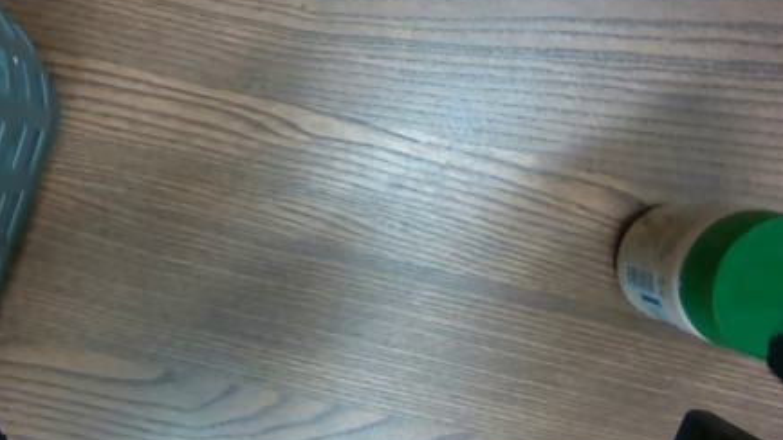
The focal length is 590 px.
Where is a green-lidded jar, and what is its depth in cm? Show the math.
Position in the image: (742, 275)
Edges: (726, 344), (749, 209)
Size in pixels = √((749 − 726)² + (344 − 209)²) = 137 px
True size ≈ 6.1 cm
Depth = focal length × true size / size in pixels = 590 × 6.1 / 137 = 26.3 cm
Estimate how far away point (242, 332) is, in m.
0.339
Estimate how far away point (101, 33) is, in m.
0.317
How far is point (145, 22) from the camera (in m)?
0.317
